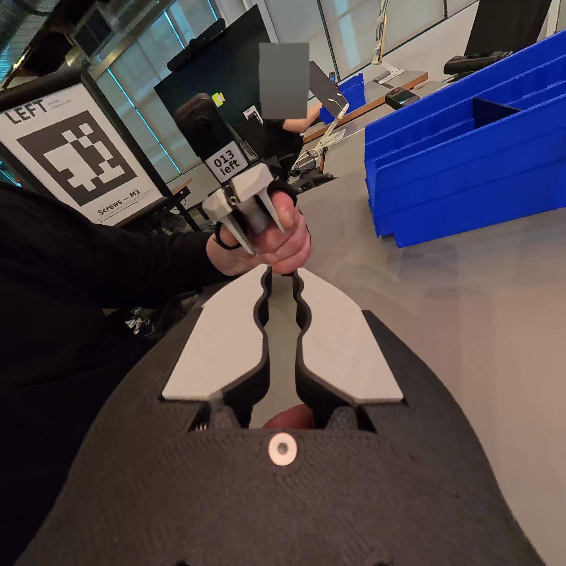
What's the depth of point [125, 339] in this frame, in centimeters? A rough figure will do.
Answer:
37 cm.
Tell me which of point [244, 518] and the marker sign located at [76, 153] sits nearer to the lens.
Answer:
Point [244, 518] is in front.
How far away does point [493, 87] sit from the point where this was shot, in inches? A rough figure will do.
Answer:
12 in or so.
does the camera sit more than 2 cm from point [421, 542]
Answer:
Yes.
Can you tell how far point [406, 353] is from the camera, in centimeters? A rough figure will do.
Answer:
Somewhere near 8 cm.
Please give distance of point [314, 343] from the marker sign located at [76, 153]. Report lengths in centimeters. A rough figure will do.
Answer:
I get 73 cm.
